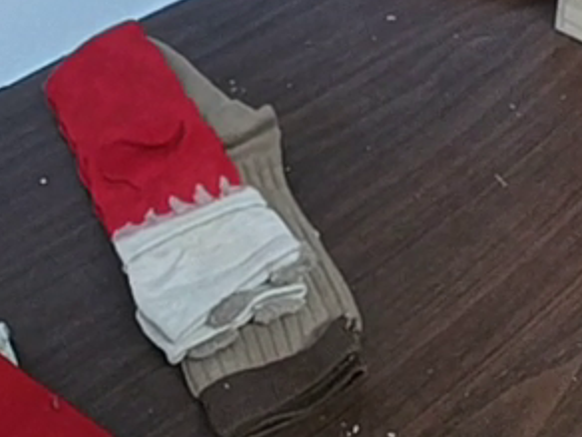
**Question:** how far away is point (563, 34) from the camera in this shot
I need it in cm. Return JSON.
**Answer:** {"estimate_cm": 45.7}

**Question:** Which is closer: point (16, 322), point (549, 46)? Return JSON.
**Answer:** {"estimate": "point (16, 322)"}

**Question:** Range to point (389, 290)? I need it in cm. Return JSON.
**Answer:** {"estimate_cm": 31.7}

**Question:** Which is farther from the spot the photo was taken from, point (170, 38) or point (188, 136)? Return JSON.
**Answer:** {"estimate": "point (170, 38)"}

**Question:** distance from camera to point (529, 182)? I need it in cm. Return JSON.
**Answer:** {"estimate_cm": 35.7}

